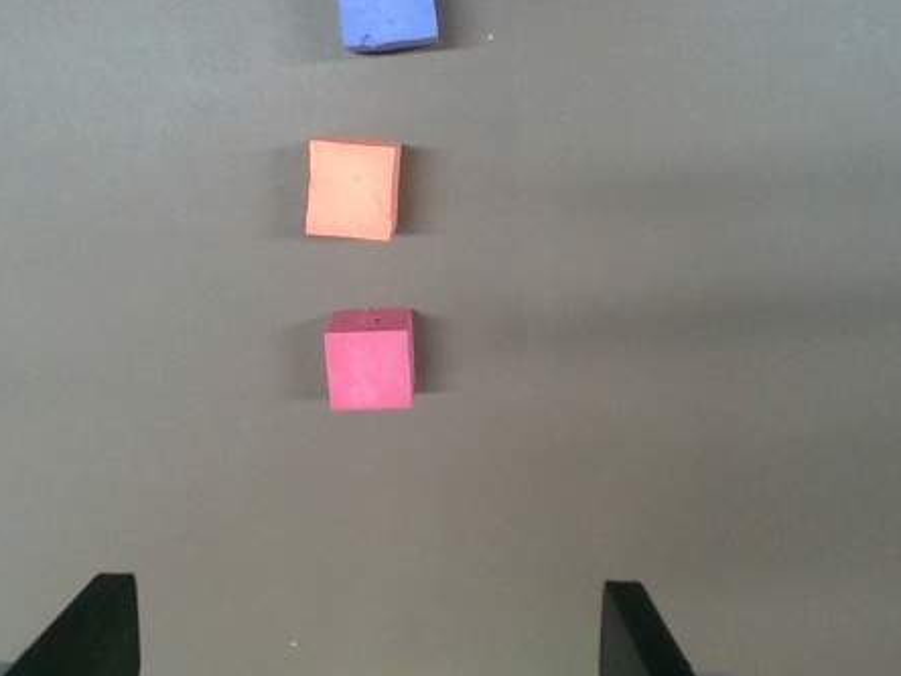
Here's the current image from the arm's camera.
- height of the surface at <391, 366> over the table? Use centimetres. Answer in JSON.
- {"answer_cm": 6}
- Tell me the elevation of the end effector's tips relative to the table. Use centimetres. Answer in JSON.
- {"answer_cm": 45}
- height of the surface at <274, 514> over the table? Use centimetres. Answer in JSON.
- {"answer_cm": 0}
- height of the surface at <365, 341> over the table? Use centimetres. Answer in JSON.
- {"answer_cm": 6}
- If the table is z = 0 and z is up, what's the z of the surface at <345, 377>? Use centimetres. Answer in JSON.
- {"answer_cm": 6}
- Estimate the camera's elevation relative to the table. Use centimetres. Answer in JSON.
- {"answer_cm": 59}
